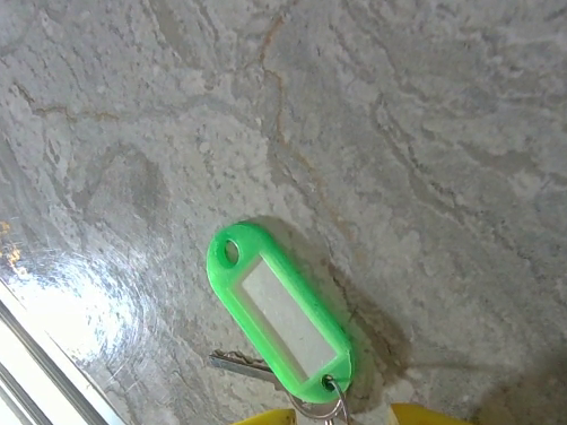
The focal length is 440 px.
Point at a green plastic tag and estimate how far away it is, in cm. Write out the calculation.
Location: (280, 313)
Opposite edges: (219, 231), (326, 374)
Apparent size = √((326 − 219)² + (374 − 231)²) = 179 px
Real size ≈ 4.3 cm
Depth = focal length × real size / apparent size = 440 × 4.3 / 179 = 10.6 cm
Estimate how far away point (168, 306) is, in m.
0.126
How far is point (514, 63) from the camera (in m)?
0.073
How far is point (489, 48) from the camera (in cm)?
7.4
